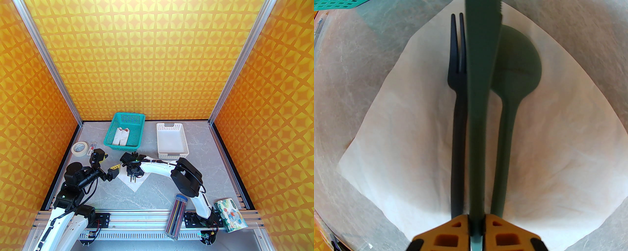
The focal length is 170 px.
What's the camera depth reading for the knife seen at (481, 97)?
About 6 cm.

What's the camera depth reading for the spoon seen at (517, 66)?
Approximately 8 cm.

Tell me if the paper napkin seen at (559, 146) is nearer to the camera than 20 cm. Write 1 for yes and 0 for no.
1

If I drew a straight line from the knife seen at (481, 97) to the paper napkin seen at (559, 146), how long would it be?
About 6 cm, straight-line.

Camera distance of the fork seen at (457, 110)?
Close to 9 cm.

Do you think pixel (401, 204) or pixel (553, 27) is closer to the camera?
Pixel (553, 27).

